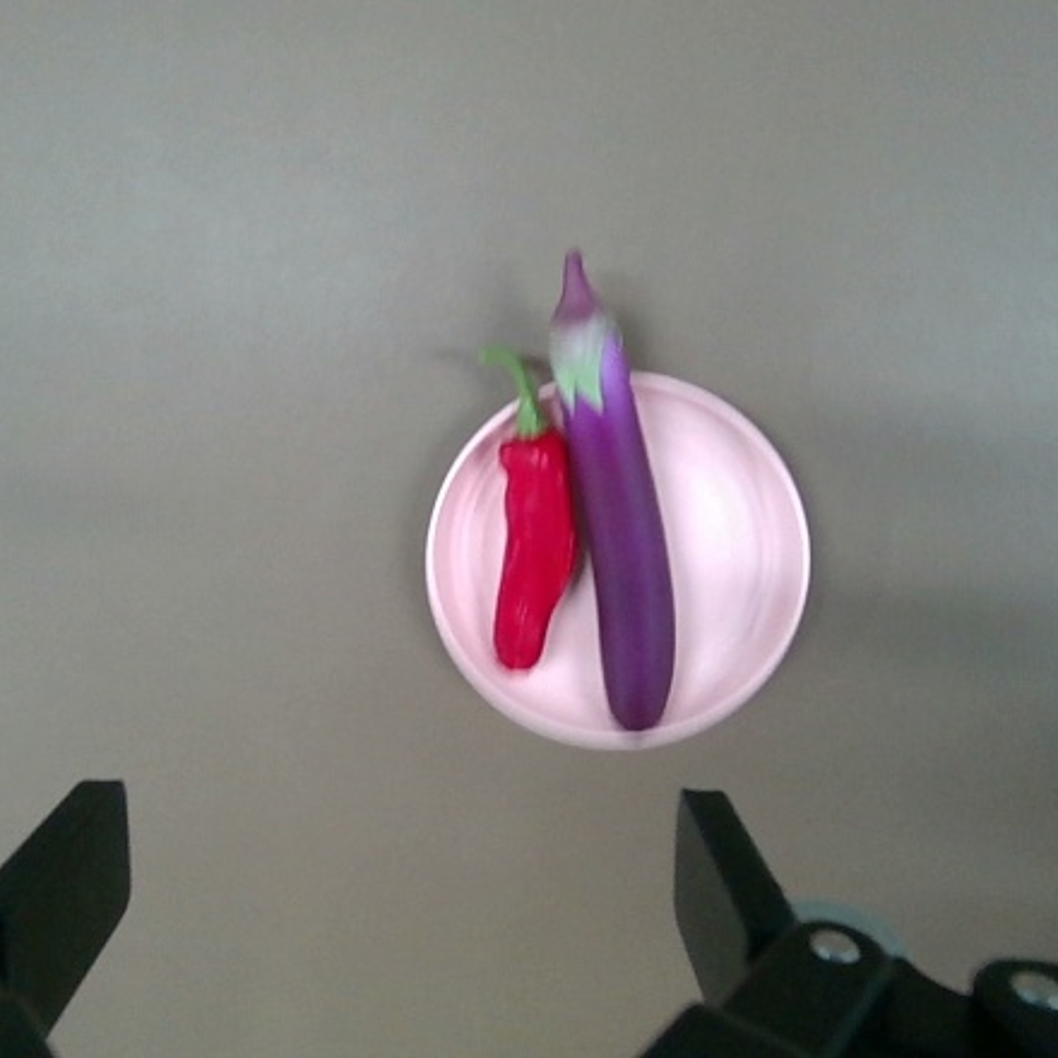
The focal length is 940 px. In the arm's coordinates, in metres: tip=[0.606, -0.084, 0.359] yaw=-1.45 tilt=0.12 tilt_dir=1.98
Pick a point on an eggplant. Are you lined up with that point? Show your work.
Eggplant: pixel (611, 470)
Where the gripper would land: (517, 534)
Error right in the image ≈ 0.048 m
Error up in the image ≈ 0.035 m
Image right, in the arm's axes = (cos(yaw), sin(yaw)) = (cos(-1.45), sin(-1.45)) = (0.121, -0.993)
Image up, in the arm's axes = (-sin(yaw), cos(yaw)) = (0.993, 0.121)
Move = error right · image right + error up · image up = 0.048 · (0.121, -0.993) + 0.035 · (0.993, 0.121) = (0.041, -0.043) m
New position = tip + move = (0.606, -0.084) + (0.041, -0.043) = (0.647, -0.127) m
Distance to move = √(0.041² + (-0.043)²) = 0.059 m
Lined up (within 0.02 m)? 0.059 ≥ 0.02, so no
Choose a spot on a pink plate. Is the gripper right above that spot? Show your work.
Pink plate: pixel (734, 522)
Where the gripper would land: (517, 534)
Error right in the image ≈ 0.114 m
Error up in the image ≈ 0.001 m
Image right, in the arm's axes = (cos(yaw), sin(yaw)) = (cos(-1.45), sin(-1.45)) = (0.121, -0.993)
Image up, in the arm's axes = (-sin(yaw), cos(yaw)) = (0.993, 0.121)
Move = error right · image right + error up · image up = 0.114 · (0.121, -0.993) + 0.001 · (0.993, 0.121) = (0.015, -0.113) m
New position = tip + move = (0.606, -0.084) + (0.015, -0.113) = (0.621, -0.197) m
Distance to move = √(0.015² + (-0.113)²) = 0.114 m
Lined up (within 0.02 m)? 0.114 ≥ 0.02, so no
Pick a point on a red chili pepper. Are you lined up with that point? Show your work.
Red chili pepper: pixel (537, 503)
Where the gripper would land: (517, 534)
Error right in the image ≈ 0.011 m
Error up in the image ≈ 0.016 m
Image right, in the arm's axes = (cos(yaw), sin(yaw)) = (cos(-1.45), sin(-1.45)) = (0.121, -0.993)
Image up, in the arm's axes = (-sin(yaw), cos(yaw)) = (0.993, 0.121)
Move = error right · image right + error up · image up = 0.011 · (0.121, -0.993) + 0.016 · (0.993, 0.121) = (0.017, -0.009) m
New position = tip + move = (0.606, -0.084) + (0.017, -0.009) = (0.623, -0.093) m
Distance to move = √(0.017² + (-0.009)²) = 0.019 m
Lined up (within 0.02 m)? 0.019 < 0.02, so yes
